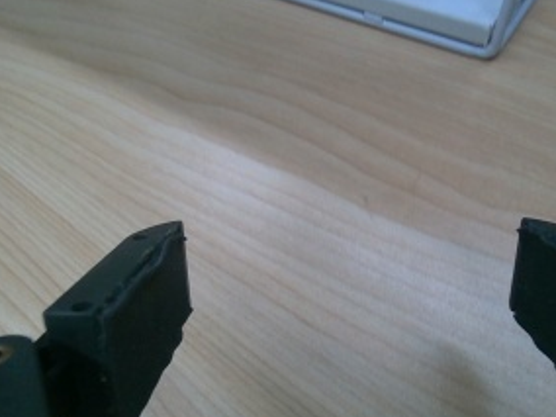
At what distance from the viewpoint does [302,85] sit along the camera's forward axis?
0.623 feet

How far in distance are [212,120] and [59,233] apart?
2.88 inches

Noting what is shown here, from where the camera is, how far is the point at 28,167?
0.183 meters

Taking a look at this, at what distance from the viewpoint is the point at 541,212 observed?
13.9cm

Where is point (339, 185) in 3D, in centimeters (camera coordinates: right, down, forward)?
(2.3, -0.9, 15.7)

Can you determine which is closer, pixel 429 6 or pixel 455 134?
pixel 455 134

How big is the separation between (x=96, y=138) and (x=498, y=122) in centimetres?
16.6

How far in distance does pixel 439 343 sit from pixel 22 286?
0.138 metres

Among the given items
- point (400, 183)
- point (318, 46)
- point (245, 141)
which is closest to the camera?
point (400, 183)

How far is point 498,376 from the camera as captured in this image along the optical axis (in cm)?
11.3

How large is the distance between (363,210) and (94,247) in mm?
96

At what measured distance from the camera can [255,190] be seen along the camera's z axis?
16.1 cm

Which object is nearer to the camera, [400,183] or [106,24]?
[400,183]

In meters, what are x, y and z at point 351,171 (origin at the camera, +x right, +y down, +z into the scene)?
(0.028, -0.014, 0.159)

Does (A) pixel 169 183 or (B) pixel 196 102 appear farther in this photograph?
(B) pixel 196 102

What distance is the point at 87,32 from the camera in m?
0.233

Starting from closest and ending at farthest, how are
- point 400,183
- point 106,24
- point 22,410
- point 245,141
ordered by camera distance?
point 22,410, point 400,183, point 245,141, point 106,24

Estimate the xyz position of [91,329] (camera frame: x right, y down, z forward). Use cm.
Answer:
(-2.7, 1.7, 6.3)

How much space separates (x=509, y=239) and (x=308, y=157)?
7.8cm

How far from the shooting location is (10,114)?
0.203 metres

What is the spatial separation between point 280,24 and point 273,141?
8.0cm

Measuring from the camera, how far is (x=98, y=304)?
0.215ft

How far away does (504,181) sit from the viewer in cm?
14.8
